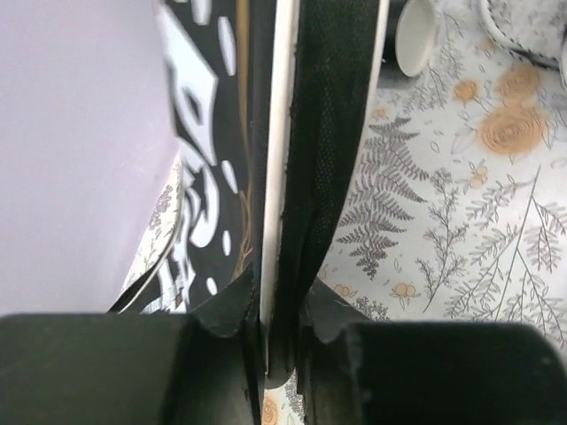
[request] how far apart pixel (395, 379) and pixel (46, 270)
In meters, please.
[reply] Approximately 0.586 m.
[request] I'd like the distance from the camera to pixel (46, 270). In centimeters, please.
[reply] Approximately 49.5 cm.
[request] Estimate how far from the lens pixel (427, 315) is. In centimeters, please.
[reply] Approximately 27.0 cm.
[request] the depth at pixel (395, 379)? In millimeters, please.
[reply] Approximately 34 mm.
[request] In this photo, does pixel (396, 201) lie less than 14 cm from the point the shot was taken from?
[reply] Nope.
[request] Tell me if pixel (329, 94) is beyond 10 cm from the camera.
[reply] Nope.
